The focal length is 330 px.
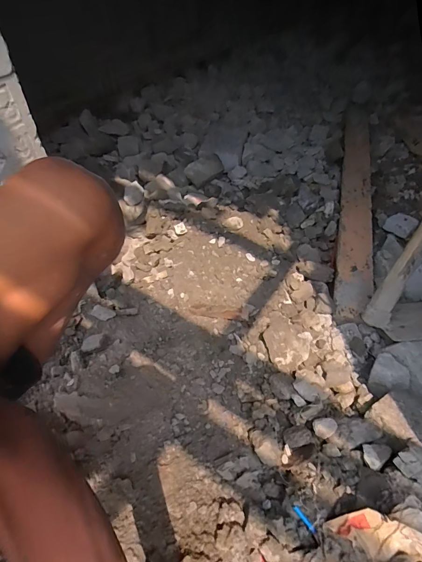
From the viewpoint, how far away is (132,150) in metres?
1.694

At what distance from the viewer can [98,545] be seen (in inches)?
10.28

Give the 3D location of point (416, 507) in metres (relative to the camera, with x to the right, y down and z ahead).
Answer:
(0.299, 0.329, 0.486)

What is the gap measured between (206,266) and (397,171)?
1189mm

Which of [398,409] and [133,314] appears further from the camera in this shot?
[133,314]

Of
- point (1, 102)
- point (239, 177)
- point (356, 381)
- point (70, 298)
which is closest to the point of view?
point (70, 298)

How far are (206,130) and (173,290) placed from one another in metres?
1.105

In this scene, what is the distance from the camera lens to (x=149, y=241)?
45.98 inches

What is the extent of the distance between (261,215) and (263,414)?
79.5 centimetres

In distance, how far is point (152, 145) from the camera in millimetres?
1753

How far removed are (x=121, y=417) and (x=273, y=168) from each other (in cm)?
131.0

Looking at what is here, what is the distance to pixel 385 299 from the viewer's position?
34.01 inches

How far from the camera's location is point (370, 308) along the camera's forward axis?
2.902ft

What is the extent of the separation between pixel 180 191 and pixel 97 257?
1199mm

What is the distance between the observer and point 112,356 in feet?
2.477

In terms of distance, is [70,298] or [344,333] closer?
[70,298]

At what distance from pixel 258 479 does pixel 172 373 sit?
277 mm

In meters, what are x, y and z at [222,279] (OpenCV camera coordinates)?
(0.037, -0.004, 1.052)

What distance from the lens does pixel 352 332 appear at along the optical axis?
914mm

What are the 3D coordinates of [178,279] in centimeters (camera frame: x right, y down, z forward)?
(-10.0, -0.4, 101.7)

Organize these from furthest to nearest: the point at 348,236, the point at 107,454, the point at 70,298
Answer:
the point at 348,236, the point at 107,454, the point at 70,298

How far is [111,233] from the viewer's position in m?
0.330

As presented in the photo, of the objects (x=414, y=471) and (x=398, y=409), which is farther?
(x=398, y=409)
